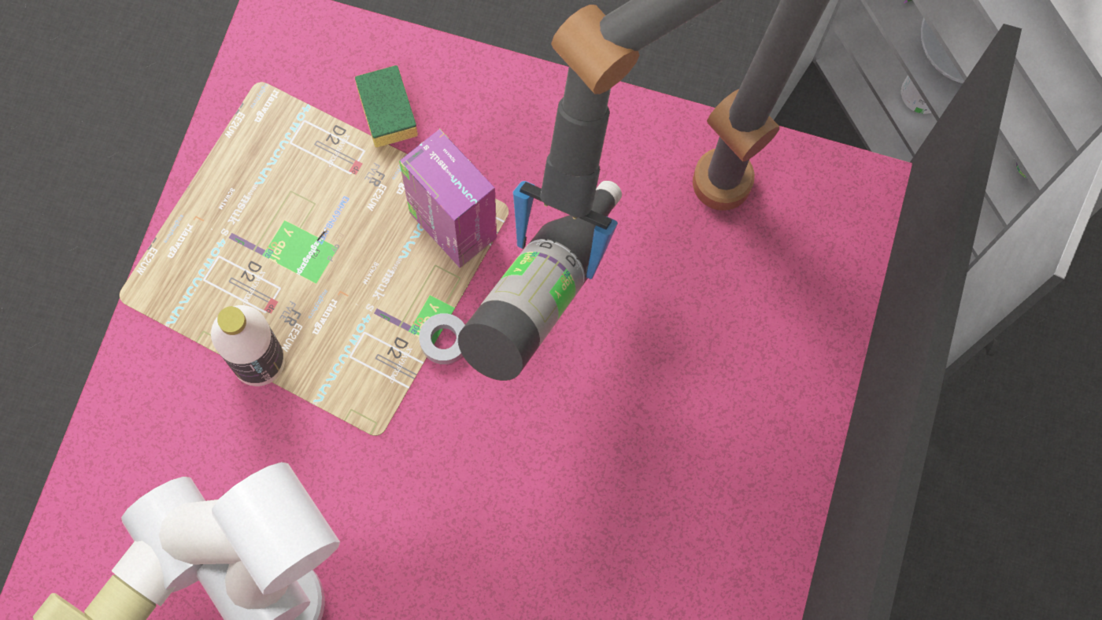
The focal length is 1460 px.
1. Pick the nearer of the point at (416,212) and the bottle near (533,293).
bottle near (533,293)
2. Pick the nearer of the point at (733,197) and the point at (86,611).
point at (86,611)
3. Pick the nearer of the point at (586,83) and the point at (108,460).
point at (586,83)
